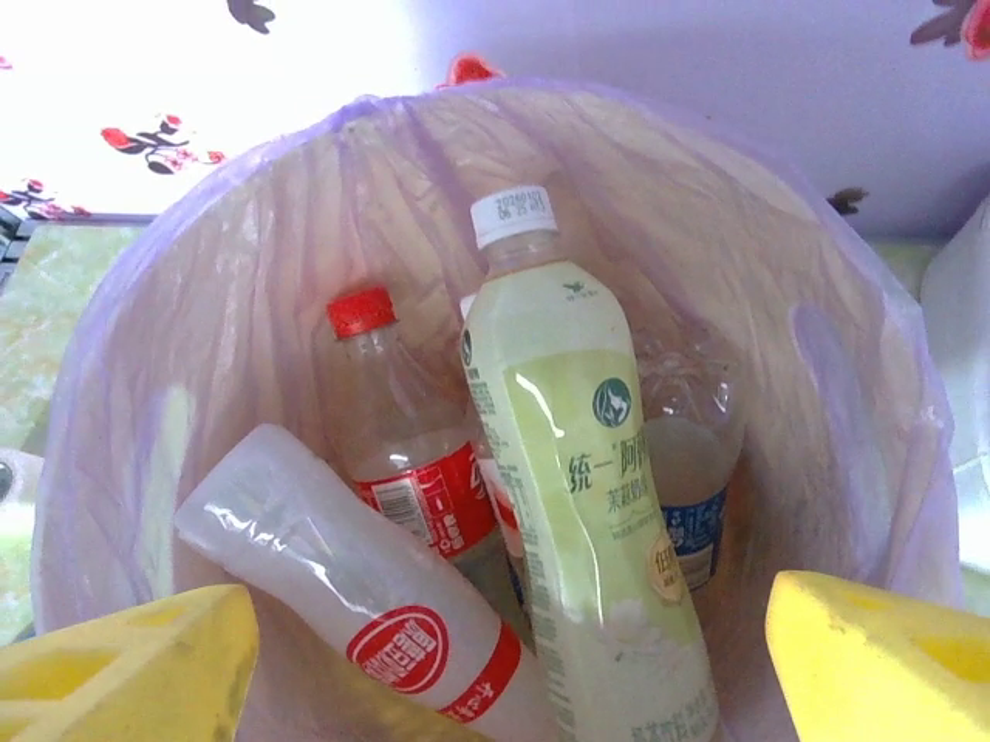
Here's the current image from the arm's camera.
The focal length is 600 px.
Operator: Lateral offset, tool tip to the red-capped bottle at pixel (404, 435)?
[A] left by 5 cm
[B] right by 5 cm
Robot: A
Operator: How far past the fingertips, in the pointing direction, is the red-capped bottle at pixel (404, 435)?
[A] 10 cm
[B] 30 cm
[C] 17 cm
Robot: C
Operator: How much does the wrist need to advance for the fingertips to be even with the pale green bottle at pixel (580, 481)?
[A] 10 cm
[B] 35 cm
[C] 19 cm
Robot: A
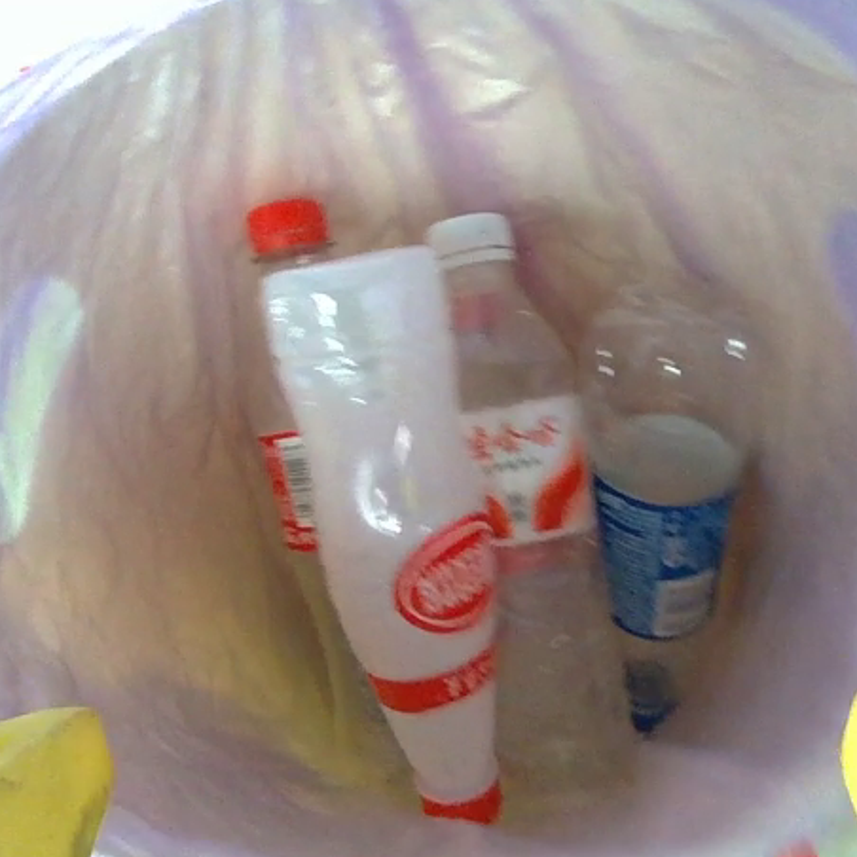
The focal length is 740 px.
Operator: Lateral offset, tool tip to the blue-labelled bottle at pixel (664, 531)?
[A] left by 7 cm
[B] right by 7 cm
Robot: B
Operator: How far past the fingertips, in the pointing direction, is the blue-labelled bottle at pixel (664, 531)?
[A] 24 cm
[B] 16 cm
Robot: B
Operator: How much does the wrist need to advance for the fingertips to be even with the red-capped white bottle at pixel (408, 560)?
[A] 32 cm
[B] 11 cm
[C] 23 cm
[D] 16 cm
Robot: B
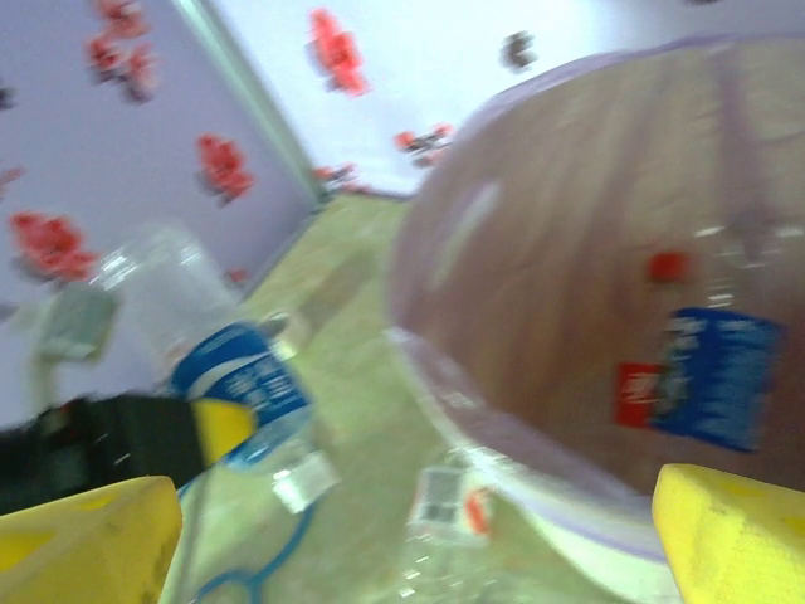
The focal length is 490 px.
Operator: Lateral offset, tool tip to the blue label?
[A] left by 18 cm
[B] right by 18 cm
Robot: B
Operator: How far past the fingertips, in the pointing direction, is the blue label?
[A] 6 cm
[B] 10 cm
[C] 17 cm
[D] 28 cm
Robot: C
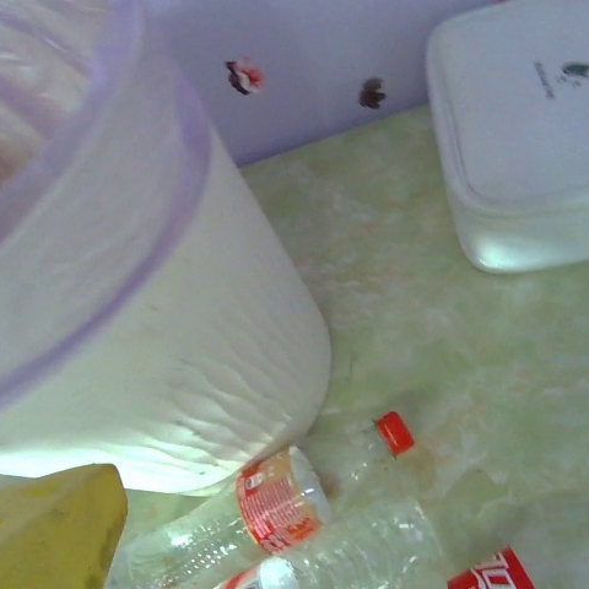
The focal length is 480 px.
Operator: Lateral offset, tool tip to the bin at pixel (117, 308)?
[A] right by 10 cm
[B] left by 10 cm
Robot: B
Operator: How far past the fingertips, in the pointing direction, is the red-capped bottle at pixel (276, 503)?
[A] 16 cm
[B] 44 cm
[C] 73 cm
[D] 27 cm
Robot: A
